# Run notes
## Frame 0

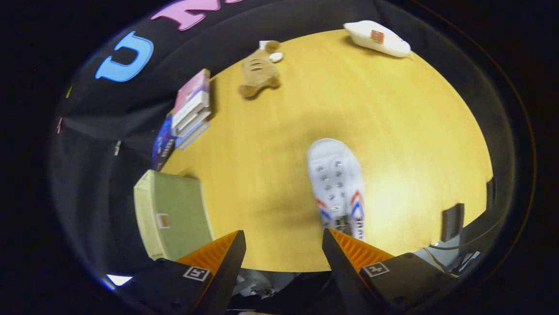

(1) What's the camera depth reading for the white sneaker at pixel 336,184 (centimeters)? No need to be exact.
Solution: 22
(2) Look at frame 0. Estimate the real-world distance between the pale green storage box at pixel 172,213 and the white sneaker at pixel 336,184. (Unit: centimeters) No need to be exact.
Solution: 36
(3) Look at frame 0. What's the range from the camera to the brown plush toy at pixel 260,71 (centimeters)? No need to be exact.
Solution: 36
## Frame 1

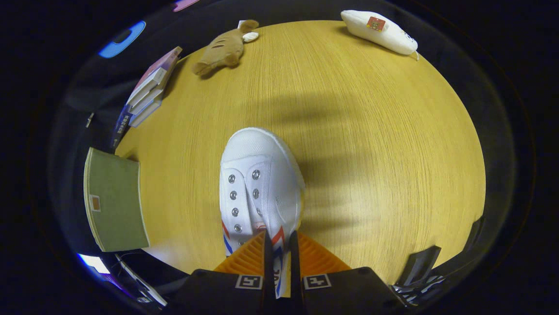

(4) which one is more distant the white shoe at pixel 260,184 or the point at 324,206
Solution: point at 324,206
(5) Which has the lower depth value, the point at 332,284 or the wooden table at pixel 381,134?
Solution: point at 332,284
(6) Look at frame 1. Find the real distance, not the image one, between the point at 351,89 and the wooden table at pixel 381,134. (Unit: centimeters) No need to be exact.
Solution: 9
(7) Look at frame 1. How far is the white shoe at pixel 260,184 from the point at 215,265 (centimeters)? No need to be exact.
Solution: 21
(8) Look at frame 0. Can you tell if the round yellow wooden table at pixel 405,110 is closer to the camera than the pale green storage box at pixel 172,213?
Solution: yes
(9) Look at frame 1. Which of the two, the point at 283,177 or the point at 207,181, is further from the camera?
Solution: point at 207,181
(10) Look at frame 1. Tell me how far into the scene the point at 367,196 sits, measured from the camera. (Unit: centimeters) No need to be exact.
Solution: 16
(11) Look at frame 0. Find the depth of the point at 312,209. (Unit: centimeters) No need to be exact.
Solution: 28
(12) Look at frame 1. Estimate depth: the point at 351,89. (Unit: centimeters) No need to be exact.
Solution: 20
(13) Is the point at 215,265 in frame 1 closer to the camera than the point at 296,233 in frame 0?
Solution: yes
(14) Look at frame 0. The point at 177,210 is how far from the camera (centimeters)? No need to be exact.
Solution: 31
